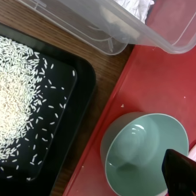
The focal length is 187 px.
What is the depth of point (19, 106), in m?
0.225
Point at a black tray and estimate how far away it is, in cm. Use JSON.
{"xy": [82, 75], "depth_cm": 23.2}
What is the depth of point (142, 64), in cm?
25.6
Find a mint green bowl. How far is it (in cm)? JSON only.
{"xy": [145, 153], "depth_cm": 28.4}
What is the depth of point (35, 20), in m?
0.213
